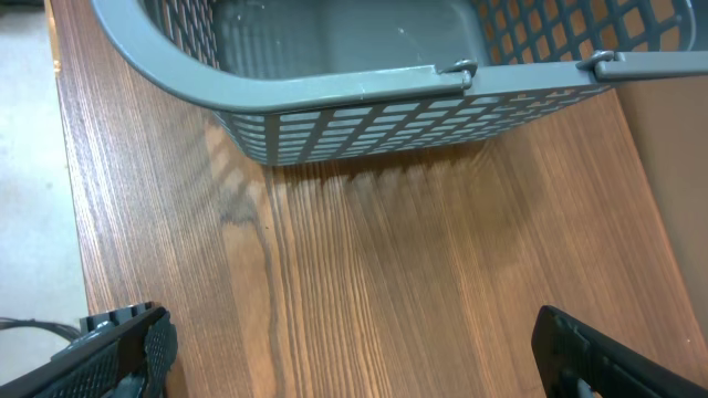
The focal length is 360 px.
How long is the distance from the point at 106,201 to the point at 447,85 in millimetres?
388

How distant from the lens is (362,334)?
16.83 inches

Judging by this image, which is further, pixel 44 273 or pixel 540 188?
pixel 44 273

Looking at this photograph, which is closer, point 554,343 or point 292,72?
point 554,343

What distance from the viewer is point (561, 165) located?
54.7 cm

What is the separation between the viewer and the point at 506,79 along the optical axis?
20.3cm

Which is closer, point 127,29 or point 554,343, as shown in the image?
point 554,343

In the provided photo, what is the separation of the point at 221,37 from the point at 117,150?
0.602ft

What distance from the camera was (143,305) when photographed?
0.375 meters

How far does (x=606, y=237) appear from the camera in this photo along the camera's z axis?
0.540 metres

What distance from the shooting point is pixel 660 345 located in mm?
525

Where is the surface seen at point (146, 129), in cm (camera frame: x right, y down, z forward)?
(-24.3, -8.2, 41.6)

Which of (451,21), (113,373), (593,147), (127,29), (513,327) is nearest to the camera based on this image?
(113,373)

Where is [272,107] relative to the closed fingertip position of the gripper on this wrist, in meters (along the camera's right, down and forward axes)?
(-0.036, -0.076, 0.068)

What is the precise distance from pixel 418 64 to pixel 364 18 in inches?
3.86

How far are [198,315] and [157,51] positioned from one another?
12.42 inches

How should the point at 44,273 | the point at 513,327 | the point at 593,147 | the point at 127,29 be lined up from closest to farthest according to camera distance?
the point at 127,29 → the point at 513,327 → the point at 593,147 → the point at 44,273

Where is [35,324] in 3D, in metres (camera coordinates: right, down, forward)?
(-0.900, 0.352, 1.003)

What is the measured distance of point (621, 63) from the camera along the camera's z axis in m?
0.214

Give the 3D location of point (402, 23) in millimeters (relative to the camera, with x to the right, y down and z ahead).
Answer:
(67, -249, 504)

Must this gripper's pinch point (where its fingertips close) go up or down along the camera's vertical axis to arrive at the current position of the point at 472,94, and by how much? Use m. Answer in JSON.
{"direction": "up", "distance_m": 0.091}

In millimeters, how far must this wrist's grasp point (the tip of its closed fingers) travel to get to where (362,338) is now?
357

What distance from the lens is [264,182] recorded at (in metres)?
0.435

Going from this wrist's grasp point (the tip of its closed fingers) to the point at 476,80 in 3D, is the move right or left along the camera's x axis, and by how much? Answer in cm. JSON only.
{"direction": "right", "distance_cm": 6.8}

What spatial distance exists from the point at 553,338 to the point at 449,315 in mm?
396

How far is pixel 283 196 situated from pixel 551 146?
41.2cm

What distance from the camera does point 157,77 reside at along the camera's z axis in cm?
15.4
